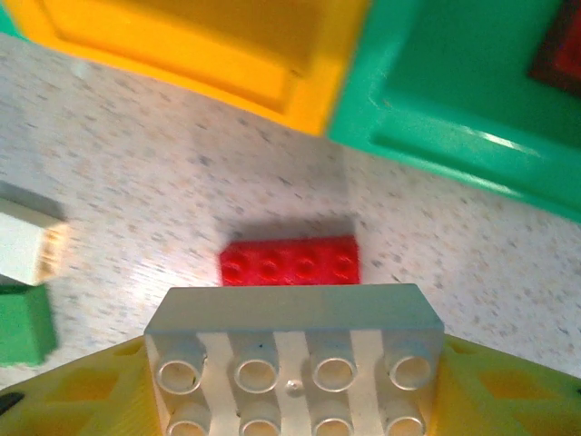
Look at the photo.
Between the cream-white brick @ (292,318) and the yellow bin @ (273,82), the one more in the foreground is the cream-white brick.
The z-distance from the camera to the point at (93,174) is 18cm.
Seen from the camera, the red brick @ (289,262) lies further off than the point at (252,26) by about 4cm.
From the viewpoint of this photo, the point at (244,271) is 16cm away.
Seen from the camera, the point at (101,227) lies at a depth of 18cm.
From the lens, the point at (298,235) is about 17cm away.
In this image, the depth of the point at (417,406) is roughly 8cm.
